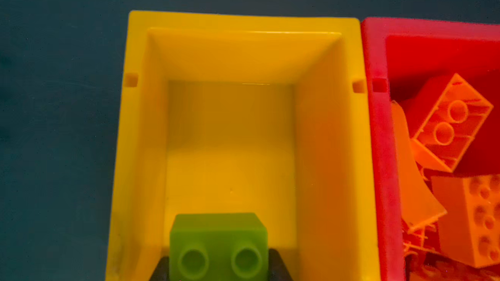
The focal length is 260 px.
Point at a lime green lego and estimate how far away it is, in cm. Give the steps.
Location: (219, 244)
Endpoints: (169, 268), (267, 268)
Apparent size = 267 - 169 = 98 px
Real size: about 3.0 cm
Depth = focal length * real size / apparent size = 260 * 3.0 / 98 = 8.0 cm
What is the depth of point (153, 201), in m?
0.16
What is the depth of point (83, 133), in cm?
20.2
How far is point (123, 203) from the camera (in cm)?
11.7
